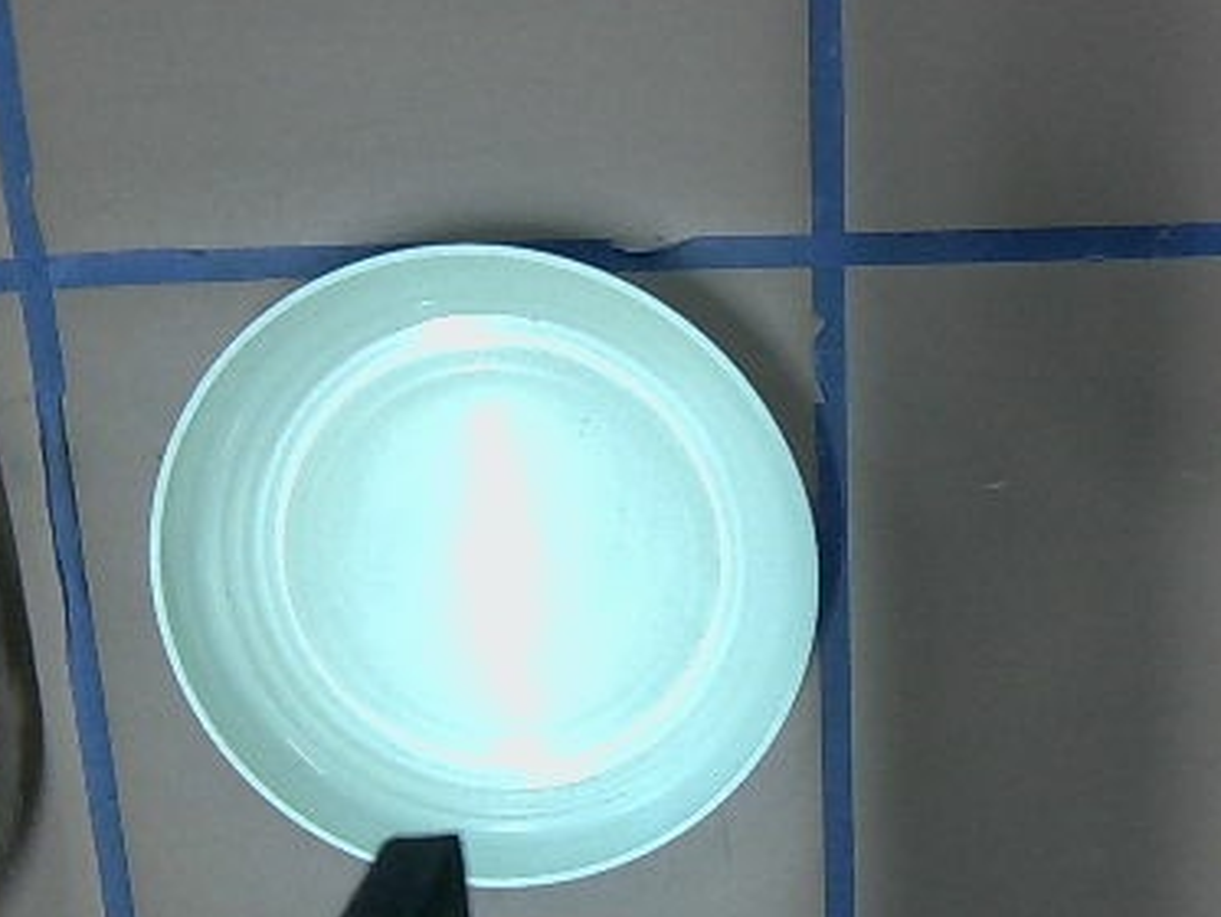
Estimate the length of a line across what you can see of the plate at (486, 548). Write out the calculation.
True span ≈ 19.7 cm
Edges: (157, 483), (809, 641)
Span in pixels = √((809 - 157)² + (641 - 483)²) = 671 px
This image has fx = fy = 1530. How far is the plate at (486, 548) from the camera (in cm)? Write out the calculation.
Distance from the camera = focal length · true span / span in pixels = 1530 · 19.7 / 671 = 44.9 cm
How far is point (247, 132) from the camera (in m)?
0.45
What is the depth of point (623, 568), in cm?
46.9
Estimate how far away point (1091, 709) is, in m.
0.49
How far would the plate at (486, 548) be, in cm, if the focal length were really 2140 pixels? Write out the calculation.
Distance from the camera = focal length · true span / span in pixels = 2140 · 19.7 / 671 = 62.8 cm
